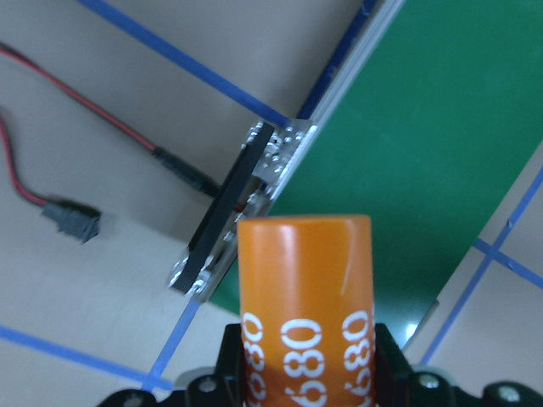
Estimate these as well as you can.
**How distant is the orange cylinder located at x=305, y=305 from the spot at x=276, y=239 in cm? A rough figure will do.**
2 centimetres

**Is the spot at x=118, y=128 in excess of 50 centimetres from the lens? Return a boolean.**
false

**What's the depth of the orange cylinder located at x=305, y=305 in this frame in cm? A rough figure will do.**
12 centimetres

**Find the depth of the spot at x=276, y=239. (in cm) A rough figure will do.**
12 centimetres

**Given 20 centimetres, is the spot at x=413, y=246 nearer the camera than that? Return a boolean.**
false

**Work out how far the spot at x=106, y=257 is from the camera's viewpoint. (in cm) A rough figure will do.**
30 centimetres

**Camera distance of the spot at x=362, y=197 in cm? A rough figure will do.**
26 centimetres

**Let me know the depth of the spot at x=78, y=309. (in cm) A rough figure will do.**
30 centimetres

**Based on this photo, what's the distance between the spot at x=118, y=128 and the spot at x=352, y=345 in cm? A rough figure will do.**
23 centimetres

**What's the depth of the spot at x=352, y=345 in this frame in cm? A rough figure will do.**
12 centimetres

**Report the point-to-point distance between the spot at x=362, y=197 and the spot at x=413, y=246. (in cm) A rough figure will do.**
5 centimetres

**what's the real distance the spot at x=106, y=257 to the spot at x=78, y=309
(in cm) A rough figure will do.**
5 centimetres

